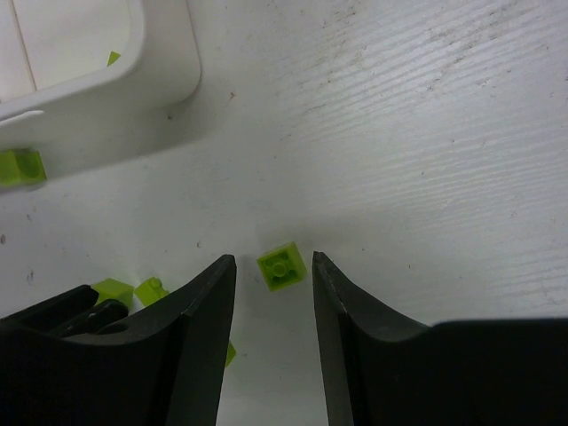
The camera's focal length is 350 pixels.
The square brick at (282, 267) lies at roughly 15.2 cm from the camera.
From where the picture was taken, the spot at pixel (317, 159) is about 15.3 cm away.
The distance between the lens and the spot at pixel (85, 290) is 17.4 cm.
Comparing the spot at pixel (125, 154) with the spot at pixel (376, 57), the object at greater depth is the spot at pixel (125, 154).
A string stretched from the spot at pixel (261, 373) to the square brick at (282, 267) would measure 6.1 cm.
Of the spot at pixel (547, 227) and the spot at pixel (201, 275), the one sitting further away is the spot at pixel (547, 227).
The depth at the spot at pixel (261, 373) is 17.4 cm.
